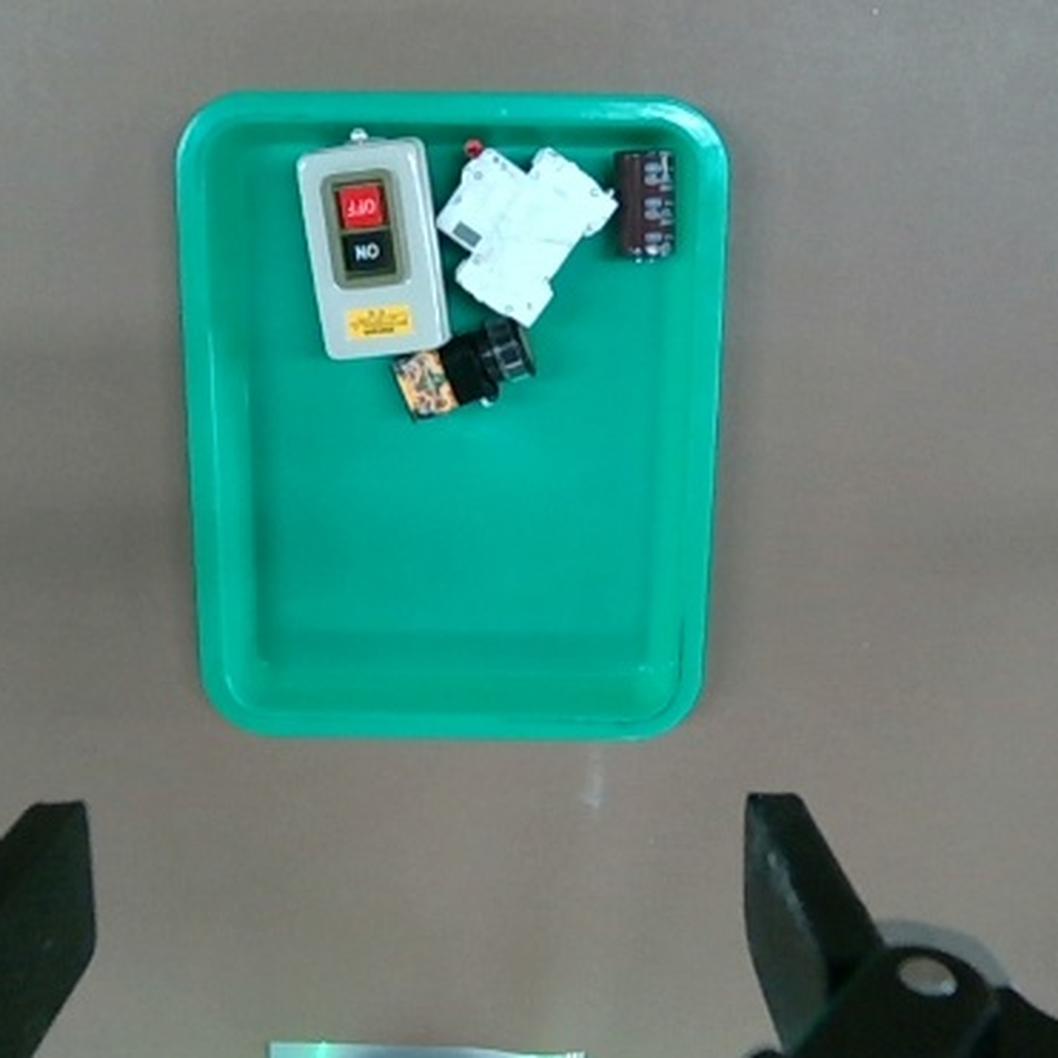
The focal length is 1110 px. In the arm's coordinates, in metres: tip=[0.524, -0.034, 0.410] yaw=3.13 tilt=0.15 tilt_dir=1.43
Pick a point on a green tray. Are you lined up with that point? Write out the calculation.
Green tray: at (480, 571)
Where the gripper would land: (487, 343)
Gap right in the picture ≈ -0.006 m
Gap up in the picture ≈ -0.130 m
Picture right, in the arm's axes = (cos(yaw), sin(yaw)) = (cos(3.13), sin(3.13)) = (-1.000, 0.012)
Picture up, in the arm's axes = (-sin(yaw), cos(yaw)) = (-0.012, -1.000)
Move = gap right * picture right + gap up * picture up = -0.006 * (-1.000, 0.012) + (-0.130) * (-0.012, -1.000) = (0.008, 0.130) m
New position = tip + move = (0.524, -0.034) + (0.008, 0.130) = (0.532, 0.096) m
Distance to move = sqrt(0.008^2 + 0.130^2) = 0.130 m
Lined up (within 0.02 m)? 0.130 >= 0.02, so no
